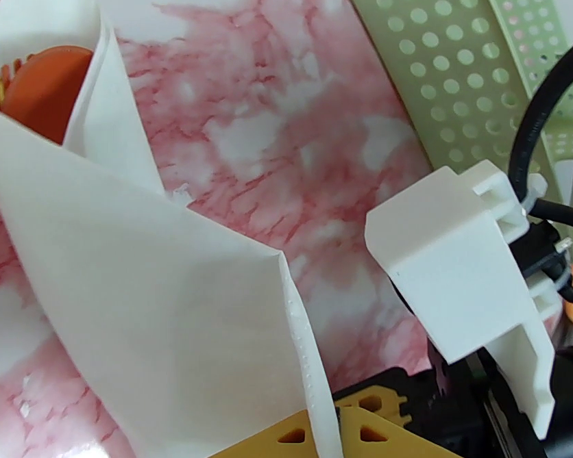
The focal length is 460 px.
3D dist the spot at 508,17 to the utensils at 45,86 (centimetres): 39.6
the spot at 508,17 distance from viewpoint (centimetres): 35.6
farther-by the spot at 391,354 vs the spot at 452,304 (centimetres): 13.6
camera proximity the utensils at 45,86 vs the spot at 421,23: utensils at 45,86
